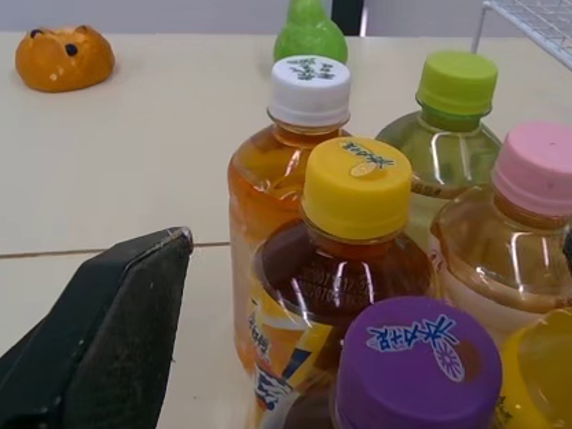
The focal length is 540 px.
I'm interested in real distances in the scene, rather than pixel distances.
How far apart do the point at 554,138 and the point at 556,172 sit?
16mm

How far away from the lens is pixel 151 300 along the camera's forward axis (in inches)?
3.27

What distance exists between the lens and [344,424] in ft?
0.332

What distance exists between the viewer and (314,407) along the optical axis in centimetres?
11.8

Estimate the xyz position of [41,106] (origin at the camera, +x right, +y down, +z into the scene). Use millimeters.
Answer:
(-209, -93, 476)

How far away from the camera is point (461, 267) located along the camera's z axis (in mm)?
175

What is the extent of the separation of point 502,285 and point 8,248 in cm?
28.3

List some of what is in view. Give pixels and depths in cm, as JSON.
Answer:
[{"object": "purple-capped bottle", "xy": [417, 382], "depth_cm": 9.3}]

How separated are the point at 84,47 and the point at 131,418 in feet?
1.619

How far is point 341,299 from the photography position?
151 millimetres

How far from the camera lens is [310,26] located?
0.525 metres

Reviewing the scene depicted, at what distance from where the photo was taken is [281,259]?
162mm

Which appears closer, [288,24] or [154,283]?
[154,283]

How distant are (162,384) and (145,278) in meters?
0.019

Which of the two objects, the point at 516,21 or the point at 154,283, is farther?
the point at 516,21

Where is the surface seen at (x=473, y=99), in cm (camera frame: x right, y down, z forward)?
(7.2, -4.4, 20.1)

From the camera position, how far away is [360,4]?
0.759 m

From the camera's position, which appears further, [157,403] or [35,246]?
[35,246]
